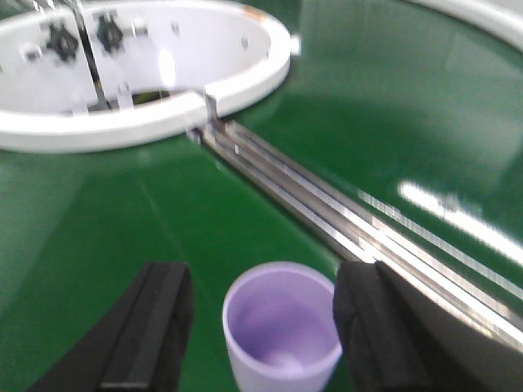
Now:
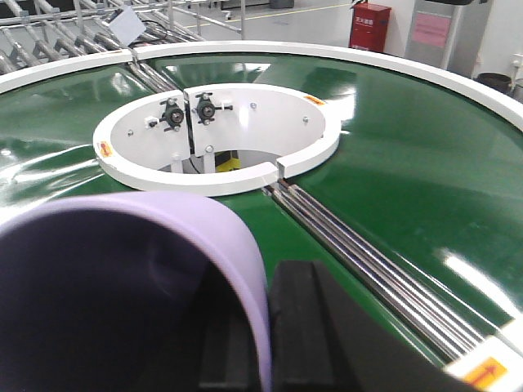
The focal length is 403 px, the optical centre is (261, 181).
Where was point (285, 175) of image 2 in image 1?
[218, 111]
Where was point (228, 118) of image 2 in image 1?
[143, 45]
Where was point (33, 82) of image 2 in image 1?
out of view
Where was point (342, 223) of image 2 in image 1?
[303, 173]
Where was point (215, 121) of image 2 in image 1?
[125, 50]
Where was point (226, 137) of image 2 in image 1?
[145, 71]
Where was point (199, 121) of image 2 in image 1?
[103, 50]
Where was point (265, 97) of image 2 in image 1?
[188, 16]
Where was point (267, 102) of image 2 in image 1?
[192, 22]
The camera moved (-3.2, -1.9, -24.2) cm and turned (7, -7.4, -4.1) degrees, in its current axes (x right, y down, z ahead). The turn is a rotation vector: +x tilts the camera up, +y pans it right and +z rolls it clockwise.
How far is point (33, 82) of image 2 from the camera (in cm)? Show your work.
Same point in image 1: out of view, so can't triangulate
Estimated depth ~ 140.9 cm
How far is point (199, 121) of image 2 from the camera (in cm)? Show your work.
Same point in image 1: (103, 50)
Lens distortion: small
Without the rotation = (103, 50) rotated by (-7, 7.4, 4.1) degrees = (172, 98)
Disparity in x = 172 - 199 = -27 px
Pixels from centre = 172 - 261 = -89 px
Depth = (focal length * move right - pixels from centre * move ahead) / disparity = (403 * (-3.2) - (-89) * (-24.2)) / (-27) = (-1289.6 - 2153.8) / (-27) = -3443.4 / (-27) = 127.5 cm
